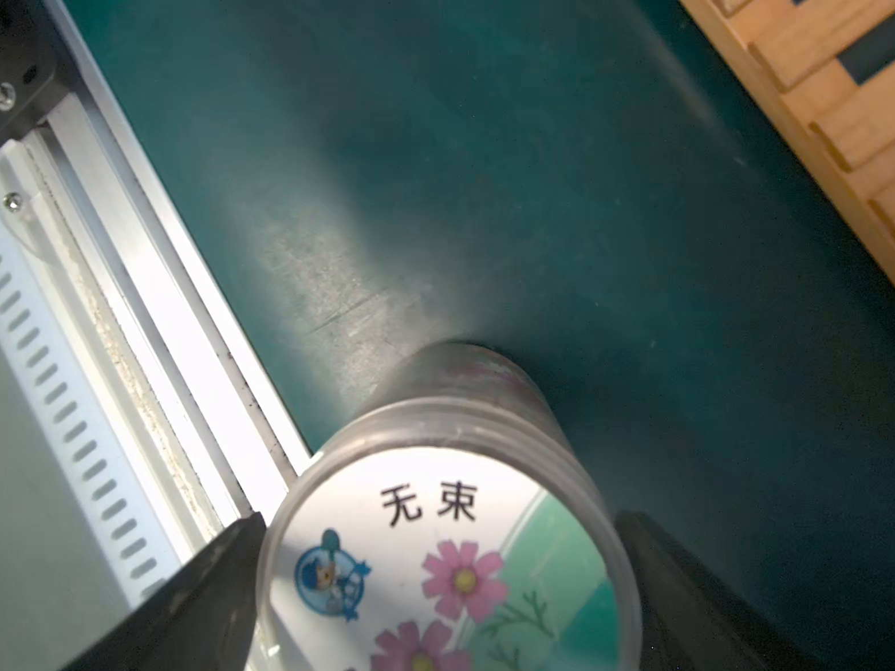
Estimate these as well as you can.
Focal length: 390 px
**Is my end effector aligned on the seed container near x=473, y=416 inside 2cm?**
no

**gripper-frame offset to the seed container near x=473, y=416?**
0.9cm to the right; 3.1cm up; 0.7cm forward

